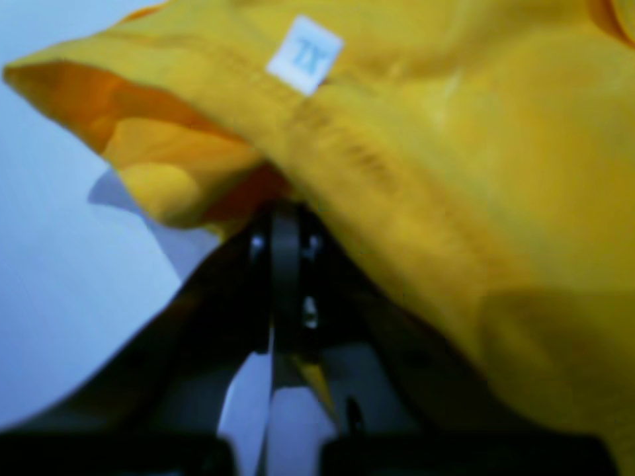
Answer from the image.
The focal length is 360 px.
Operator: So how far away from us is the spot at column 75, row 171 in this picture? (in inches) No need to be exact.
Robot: 6 inches from the camera.
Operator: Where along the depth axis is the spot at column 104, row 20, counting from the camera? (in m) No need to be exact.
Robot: 0.18 meters.
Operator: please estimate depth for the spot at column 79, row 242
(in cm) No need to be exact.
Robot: It's roughly 13 centimeters from the lens.
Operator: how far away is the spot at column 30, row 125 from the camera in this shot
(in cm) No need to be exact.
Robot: Close to 16 centimeters.
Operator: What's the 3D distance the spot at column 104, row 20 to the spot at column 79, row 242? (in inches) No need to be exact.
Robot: Looks like 5 inches.
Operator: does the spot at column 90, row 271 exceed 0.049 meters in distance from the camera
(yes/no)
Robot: Yes
